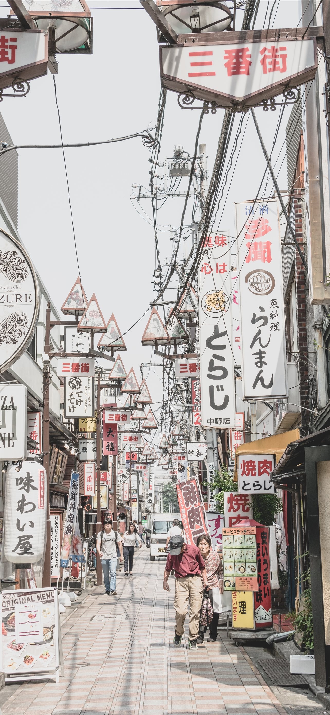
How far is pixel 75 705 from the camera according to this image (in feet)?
27.9

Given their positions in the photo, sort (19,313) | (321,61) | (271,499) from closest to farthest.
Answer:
(19,313) < (321,61) < (271,499)

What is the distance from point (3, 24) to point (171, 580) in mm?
22755

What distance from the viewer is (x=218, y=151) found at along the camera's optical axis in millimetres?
9430

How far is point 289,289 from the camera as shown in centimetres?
1723

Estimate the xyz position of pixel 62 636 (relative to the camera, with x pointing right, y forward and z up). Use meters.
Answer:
(-1.91, 13.43, -5.17)

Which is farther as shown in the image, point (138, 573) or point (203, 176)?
point (138, 573)

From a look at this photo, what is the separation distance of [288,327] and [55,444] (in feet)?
42.4

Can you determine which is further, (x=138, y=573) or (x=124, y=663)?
(x=138, y=573)

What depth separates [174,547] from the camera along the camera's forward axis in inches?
477

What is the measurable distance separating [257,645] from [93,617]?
532cm

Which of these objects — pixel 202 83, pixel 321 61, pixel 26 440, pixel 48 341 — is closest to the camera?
pixel 202 83

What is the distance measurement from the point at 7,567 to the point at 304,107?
11983 mm

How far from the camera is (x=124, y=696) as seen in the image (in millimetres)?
8812

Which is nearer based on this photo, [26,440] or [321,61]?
[321,61]

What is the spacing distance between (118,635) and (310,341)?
6.70 meters

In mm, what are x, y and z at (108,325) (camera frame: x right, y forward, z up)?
(-1879, 24234, 1079)

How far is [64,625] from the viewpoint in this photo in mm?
15578

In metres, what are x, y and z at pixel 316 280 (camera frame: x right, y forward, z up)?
(1.93, 9.21, 0.98)

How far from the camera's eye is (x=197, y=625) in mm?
11977

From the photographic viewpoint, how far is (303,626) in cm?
1020

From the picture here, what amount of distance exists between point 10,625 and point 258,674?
351cm

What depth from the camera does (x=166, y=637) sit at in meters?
13.2
